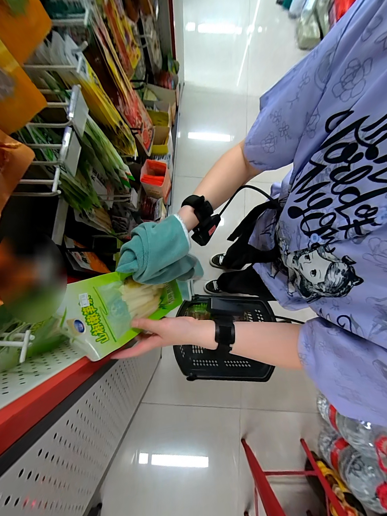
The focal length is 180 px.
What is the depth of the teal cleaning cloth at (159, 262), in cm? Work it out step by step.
Edges: (121, 246), (202, 276)
Physical span: about 16.8 cm
Span in pixels = sqrt((202 - 121)^2 + (276 - 246)^2) = 86 px
Depth = focal length * physical span / span in pixels = 180 * 16.8 / 86 = 35.2 cm
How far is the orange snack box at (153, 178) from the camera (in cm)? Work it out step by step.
Edges: (155, 160), (155, 198)
Physical span: about 21.5 cm
Span in pixels = 198 - 160 = 38 px
Depth = focal length * physical span / span in pixels = 180 * 21.5 / 38 = 101.8 cm
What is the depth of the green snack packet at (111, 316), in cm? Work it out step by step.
Edges: (78, 349), (174, 280)
Physical span: about 21.1 cm
Span in pixels = sqrt((174 - 78)^2 + (349 - 280)^2) = 118 px
Depth = focal length * physical span / span in pixels = 180 * 21.1 / 118 = 32.2 cm
